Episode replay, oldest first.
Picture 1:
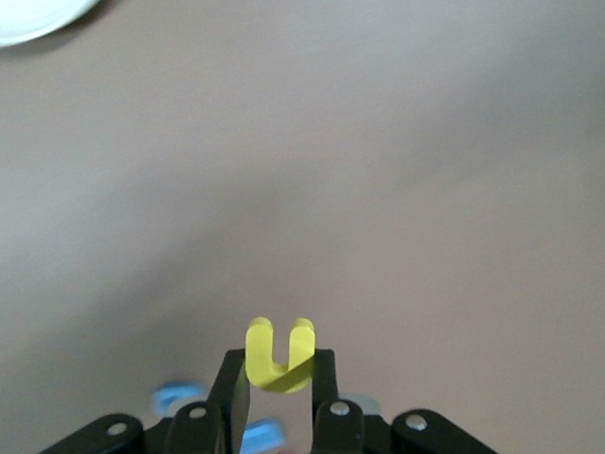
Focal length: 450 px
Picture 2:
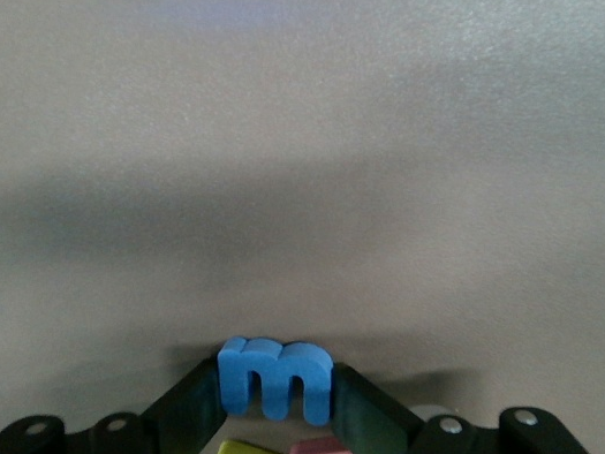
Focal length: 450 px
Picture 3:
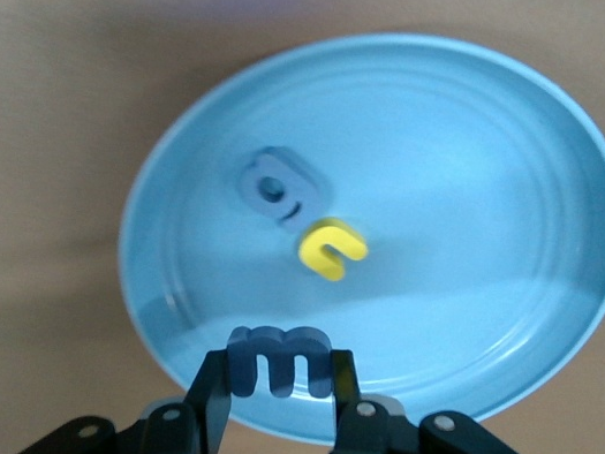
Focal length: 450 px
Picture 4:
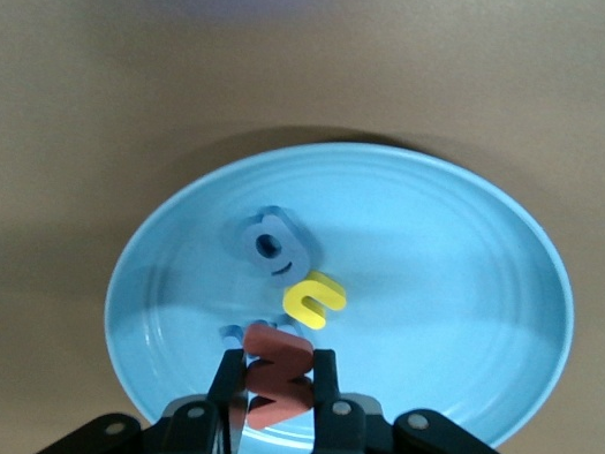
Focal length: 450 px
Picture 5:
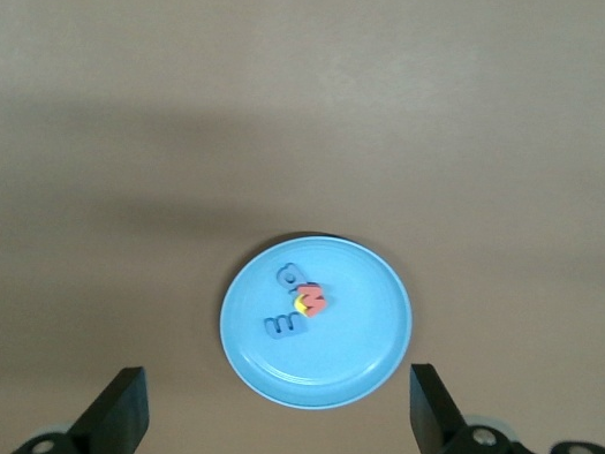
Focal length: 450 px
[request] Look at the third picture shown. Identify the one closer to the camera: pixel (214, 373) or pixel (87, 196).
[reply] Pixel (214, 373)
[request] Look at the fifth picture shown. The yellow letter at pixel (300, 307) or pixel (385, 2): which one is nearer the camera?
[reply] Pixel (385, 2)
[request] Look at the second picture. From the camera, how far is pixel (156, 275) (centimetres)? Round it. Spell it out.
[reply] Fifteen centimetres
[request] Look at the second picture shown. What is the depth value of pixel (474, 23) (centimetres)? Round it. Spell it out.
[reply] Twelve centimetres
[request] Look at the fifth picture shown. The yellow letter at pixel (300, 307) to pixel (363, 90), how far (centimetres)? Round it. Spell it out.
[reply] Twenty-three centimetres
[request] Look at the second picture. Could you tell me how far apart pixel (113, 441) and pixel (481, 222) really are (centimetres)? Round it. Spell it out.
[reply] Eleven centimetres
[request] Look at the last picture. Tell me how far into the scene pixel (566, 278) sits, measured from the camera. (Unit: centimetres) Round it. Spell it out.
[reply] Forty-eight centimetres
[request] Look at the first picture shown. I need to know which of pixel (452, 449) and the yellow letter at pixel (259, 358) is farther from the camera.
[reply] The yellow letter at pixel (259, 358)
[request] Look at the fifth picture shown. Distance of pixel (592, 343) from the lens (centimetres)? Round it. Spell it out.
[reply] Fifty-one centimetres
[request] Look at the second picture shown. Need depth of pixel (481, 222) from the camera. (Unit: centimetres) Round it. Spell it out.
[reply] Thirteen centimetres
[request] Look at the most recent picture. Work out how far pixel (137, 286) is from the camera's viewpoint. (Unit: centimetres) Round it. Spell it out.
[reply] Forty-eight centimetres
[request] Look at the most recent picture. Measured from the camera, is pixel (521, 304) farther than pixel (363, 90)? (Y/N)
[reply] Y
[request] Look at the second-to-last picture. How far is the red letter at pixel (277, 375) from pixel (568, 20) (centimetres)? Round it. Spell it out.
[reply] Fifteen centimetres
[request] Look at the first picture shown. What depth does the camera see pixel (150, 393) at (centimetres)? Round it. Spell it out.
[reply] Thirty-six centimetres
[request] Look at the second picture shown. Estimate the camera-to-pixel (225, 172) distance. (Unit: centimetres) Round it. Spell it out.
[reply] Fourteen centimetres
